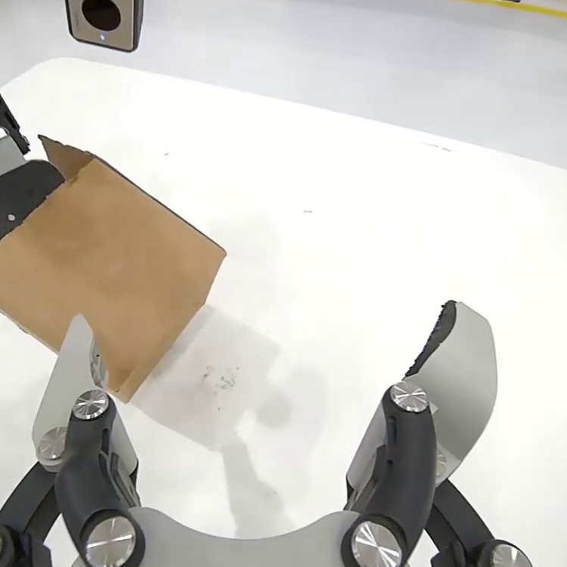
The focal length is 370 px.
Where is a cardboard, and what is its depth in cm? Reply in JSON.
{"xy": [102, 250], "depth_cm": 16.9}
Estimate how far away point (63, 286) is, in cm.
16.1
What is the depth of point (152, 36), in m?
2.115
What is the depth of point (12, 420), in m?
0.261
